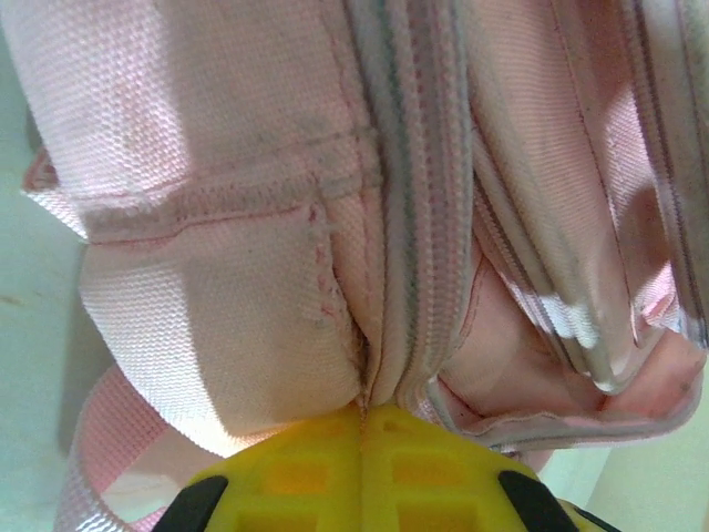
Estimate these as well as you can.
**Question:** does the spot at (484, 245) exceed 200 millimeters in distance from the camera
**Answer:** no

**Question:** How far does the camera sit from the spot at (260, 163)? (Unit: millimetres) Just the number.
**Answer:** 63

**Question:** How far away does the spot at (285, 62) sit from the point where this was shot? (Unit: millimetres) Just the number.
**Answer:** 60

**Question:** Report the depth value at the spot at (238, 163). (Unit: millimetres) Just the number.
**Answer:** 63

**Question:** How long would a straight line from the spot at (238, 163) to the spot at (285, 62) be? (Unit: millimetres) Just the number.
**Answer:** 15

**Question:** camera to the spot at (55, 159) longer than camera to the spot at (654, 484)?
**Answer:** no

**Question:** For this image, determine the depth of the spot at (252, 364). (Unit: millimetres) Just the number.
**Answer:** 74

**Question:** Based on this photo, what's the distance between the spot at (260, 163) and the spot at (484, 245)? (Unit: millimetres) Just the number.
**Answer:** 56

